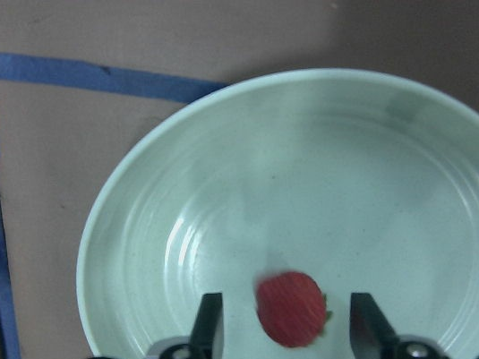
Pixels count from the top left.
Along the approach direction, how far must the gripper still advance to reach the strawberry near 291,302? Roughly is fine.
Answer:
roughly 3 centimetres
